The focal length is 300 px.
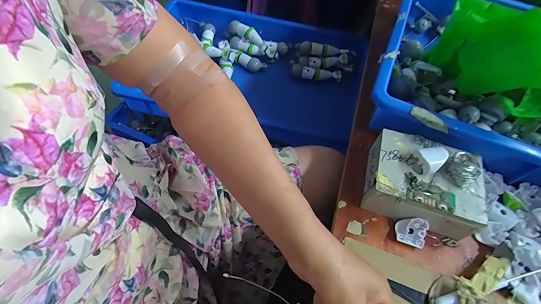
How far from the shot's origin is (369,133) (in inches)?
17.54

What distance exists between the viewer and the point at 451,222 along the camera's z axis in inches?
13.22

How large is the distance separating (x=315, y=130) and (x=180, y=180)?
44.3 cm

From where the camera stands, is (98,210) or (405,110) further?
(405,110)

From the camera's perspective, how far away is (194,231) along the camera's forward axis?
1.354ft

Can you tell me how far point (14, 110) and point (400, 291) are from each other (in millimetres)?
354

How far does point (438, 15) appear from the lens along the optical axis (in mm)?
607

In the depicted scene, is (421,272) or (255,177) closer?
(255,177)

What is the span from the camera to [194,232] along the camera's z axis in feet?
1.354

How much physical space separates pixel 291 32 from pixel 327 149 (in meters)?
0.496

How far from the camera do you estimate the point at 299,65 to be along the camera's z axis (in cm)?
79.6

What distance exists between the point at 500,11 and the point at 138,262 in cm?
51.6

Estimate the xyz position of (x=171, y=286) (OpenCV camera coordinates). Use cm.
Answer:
(-12.2, 16.5, 36.7)

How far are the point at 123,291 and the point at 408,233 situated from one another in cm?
31.6

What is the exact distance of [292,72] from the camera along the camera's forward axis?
0.816 m

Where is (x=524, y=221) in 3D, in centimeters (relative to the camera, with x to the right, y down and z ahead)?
(30.7, 8.4, 36.9)

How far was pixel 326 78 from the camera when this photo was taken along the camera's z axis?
80.2 centimetres

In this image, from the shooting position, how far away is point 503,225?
365 millimetres

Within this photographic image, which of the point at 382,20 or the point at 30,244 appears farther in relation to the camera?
the point at 382,20

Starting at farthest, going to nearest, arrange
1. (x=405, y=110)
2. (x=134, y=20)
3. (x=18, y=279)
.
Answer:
(x=405, y=110)
(x=134, y=20)
(x=18, y=279)

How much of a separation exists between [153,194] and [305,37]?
635 mm

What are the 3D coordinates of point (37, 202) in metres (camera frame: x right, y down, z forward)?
(-0.120, 0.026, 0.153)

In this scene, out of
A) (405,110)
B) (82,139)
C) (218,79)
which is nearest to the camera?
(82,139)
